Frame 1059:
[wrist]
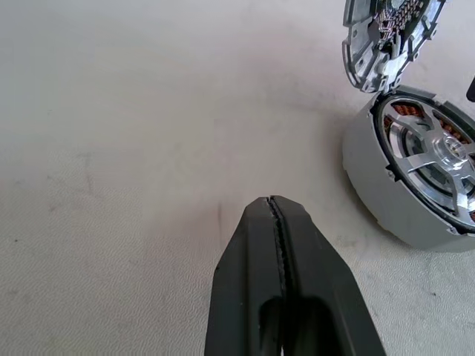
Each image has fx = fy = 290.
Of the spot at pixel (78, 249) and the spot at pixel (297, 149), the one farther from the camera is the spot at pixel (297, 149).
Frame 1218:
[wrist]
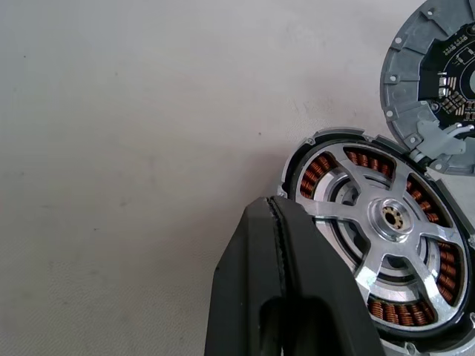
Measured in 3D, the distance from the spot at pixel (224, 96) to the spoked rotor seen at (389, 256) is 12.3 cm.
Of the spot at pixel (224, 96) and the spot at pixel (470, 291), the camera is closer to the spot at pixel (470, 291).
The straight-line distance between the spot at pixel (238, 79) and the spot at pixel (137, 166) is 9.0 cm.
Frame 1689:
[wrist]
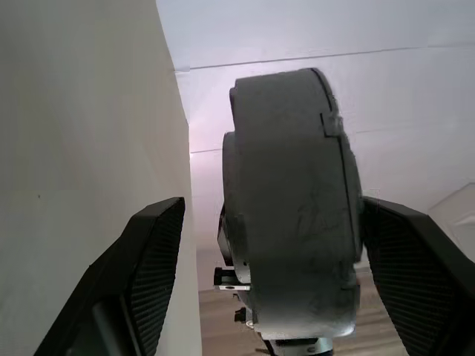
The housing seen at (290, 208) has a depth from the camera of 8.8 cm.
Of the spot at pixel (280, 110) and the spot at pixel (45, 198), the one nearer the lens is the spot at pixel (280, 110).
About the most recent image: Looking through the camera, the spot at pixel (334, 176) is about 8.8 cm away.
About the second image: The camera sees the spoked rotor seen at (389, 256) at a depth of 11.6 cm.
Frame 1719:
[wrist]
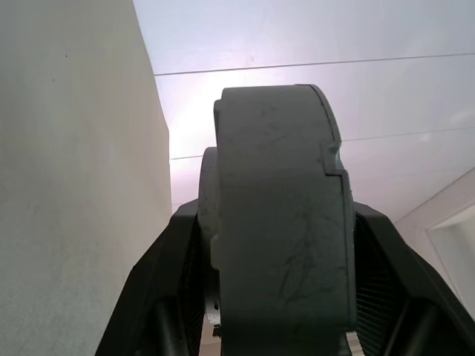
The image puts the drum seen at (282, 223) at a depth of 6.7 cm.
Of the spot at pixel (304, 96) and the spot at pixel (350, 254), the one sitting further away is the spot at pixel (304, 96).
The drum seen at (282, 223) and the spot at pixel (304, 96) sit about 4.1 cm from each other.
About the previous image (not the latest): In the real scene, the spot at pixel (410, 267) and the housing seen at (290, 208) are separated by 3.4 cm, point to point.
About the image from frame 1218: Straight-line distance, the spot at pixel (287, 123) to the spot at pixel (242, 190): 6.0 cm.
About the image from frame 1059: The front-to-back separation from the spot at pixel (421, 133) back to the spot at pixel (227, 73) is 2.7 cm.
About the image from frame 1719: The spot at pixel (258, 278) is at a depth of 6.4 cm.
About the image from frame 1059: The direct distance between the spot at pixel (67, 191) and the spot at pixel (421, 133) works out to 16.6 cm.
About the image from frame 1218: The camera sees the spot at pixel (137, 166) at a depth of 13.9 cm.
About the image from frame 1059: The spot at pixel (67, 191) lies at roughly 11.4 cm from the camera.
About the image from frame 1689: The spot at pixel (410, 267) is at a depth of 7.1 cm.
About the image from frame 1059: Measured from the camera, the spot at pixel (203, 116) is 15.1 cm away.
